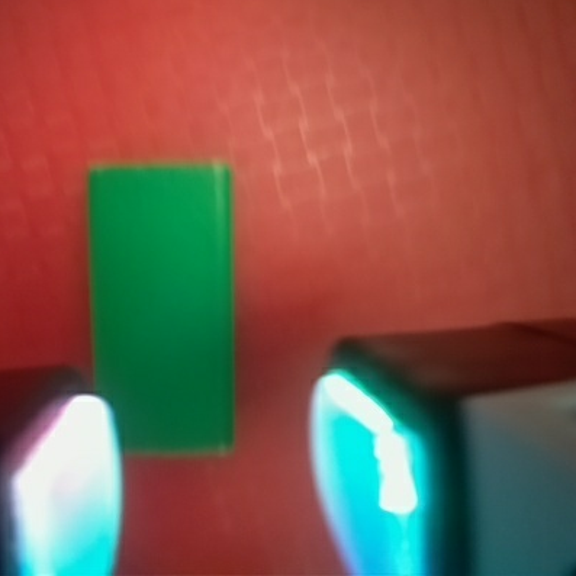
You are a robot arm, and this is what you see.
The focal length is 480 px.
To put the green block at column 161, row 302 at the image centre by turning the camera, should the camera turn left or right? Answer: left
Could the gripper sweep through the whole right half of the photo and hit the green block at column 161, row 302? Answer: no
